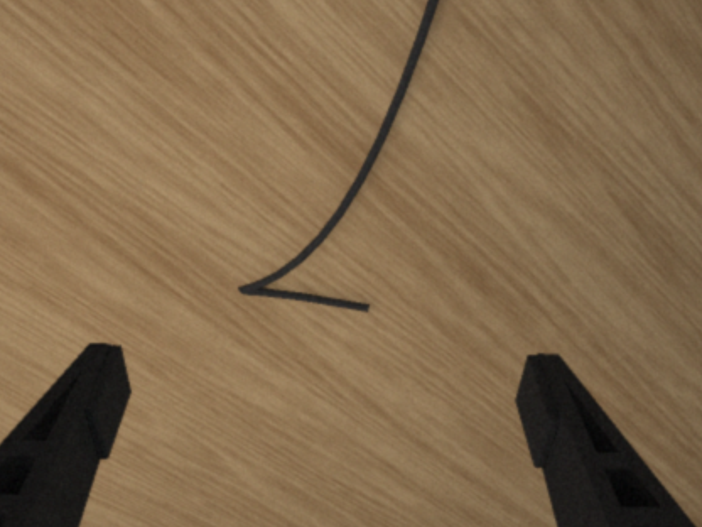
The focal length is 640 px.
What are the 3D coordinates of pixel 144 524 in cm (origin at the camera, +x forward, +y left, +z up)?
(44.2, 14.0, -17.5)

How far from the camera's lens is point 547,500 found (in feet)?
1.43

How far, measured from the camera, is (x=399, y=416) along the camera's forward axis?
15.23 inches

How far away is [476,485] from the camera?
425mm

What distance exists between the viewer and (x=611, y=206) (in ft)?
1.01

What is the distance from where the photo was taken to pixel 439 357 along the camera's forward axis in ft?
1.18

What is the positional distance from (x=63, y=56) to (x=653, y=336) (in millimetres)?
326

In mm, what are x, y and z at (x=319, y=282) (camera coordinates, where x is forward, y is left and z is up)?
(329, 16, -9)

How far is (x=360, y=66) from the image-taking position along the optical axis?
0.868 feet

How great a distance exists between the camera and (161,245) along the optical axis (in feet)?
1.03

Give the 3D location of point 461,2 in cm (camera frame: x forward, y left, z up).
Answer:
(25.0, -4.4, 10.5)

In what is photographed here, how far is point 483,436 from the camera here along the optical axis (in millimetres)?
398

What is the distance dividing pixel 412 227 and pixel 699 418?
224 mm

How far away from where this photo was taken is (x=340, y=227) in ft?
1.02
